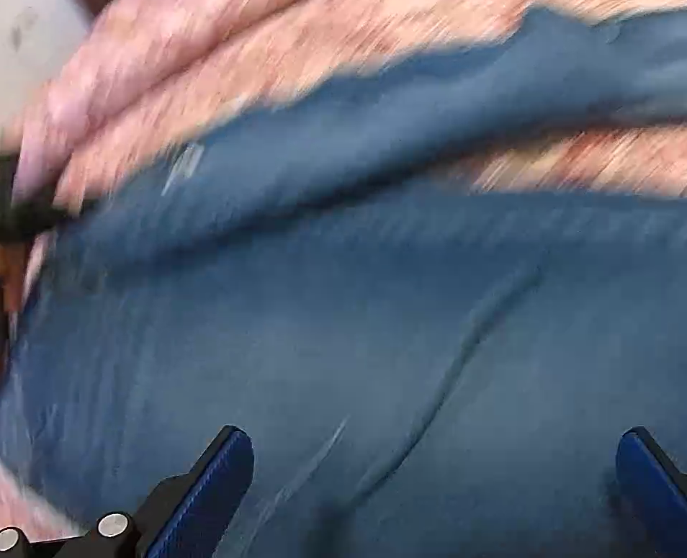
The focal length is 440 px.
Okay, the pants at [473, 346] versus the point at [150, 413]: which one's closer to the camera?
The pants at [473, 346] sits closer.
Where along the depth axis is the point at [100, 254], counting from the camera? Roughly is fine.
About 33 cm.
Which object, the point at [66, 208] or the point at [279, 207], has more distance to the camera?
The point at [66, 208], I'd say.
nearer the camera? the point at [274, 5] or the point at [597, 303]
Closer: the point at [597, 303]
